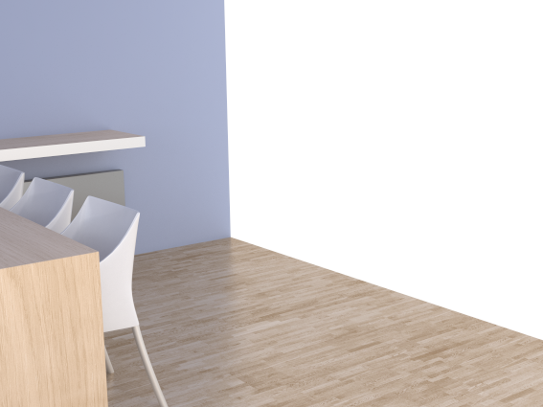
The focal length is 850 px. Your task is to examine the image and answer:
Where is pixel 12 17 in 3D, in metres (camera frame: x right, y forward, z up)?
(-1.49, 4.93, 1.07)

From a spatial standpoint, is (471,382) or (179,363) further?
(179,363)

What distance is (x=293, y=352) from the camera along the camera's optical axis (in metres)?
3.88

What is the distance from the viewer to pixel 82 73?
5233mm

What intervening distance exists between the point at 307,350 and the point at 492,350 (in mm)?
842

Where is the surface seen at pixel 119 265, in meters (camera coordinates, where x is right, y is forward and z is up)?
(-0.56, 3.12, -0.23)

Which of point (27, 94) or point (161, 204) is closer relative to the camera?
point (27, 94)

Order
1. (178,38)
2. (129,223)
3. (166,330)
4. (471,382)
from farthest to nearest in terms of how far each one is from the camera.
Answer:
(178,38) → (166,330) → (471,382) → (129,223)

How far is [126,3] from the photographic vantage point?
5332mm

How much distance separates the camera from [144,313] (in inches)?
175

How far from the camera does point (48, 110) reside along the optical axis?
5139 millimetres

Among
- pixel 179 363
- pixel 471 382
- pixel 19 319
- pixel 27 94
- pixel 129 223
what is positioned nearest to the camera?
pixel 19 319

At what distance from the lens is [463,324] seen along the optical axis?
4.21 meters

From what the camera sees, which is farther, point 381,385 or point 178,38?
point 178,38

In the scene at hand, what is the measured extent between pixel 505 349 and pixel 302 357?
36.8 inches

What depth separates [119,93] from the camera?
5.39m

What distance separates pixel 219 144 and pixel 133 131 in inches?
26.4

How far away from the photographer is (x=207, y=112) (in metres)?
5.80

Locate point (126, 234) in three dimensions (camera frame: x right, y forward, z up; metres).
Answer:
(-0.53, 3.13, -0.11)

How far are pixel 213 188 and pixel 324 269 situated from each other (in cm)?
114

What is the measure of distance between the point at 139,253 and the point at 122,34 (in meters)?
1.42

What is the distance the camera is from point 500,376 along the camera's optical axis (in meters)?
3.56

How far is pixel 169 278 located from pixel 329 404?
197 centimetres
